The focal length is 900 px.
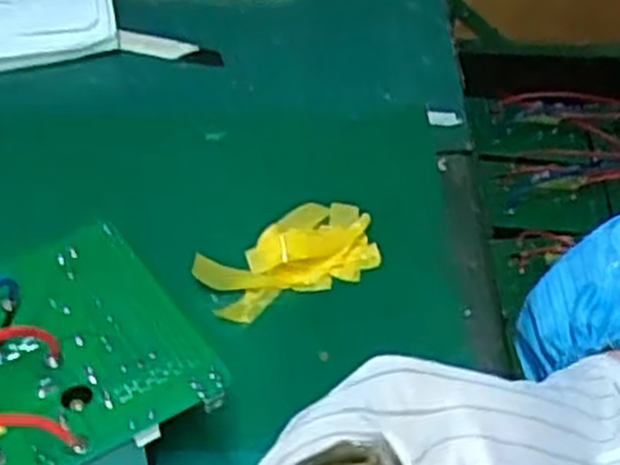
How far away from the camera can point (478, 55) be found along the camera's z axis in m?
1.076

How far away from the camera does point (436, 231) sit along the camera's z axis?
482 mm

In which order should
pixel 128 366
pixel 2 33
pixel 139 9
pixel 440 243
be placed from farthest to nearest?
pixel 139 9, pixel 2 33, pixel 440 243, pixel 128 366

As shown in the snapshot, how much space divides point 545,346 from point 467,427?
0.111m

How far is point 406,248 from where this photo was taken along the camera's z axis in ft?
1.558

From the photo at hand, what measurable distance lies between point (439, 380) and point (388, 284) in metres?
0.201

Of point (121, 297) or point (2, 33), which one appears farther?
point (2, 33)

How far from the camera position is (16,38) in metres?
0.591

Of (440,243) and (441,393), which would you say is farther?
(440,243)

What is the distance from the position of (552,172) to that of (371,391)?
80.7 centimetres

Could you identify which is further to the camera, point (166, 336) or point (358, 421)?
point (166, 336)

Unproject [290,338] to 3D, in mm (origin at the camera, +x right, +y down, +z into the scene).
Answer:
(-10, 51, 430)

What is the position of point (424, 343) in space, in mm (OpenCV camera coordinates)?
(55, 53, 433)

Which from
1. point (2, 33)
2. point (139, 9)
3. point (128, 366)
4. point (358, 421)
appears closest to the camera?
point (358, 421)

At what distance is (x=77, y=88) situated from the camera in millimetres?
580

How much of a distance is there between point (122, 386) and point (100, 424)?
0.019 metres

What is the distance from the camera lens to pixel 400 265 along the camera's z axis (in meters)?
0.467

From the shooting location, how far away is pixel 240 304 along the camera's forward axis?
0.445m

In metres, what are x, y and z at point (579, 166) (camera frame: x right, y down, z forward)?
(0.300, -0.073, 1.018)

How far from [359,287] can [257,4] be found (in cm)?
29.2

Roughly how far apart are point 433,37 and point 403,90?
0.075 metres

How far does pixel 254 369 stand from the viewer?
41.3 centimetres

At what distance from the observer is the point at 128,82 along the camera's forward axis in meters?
0.597
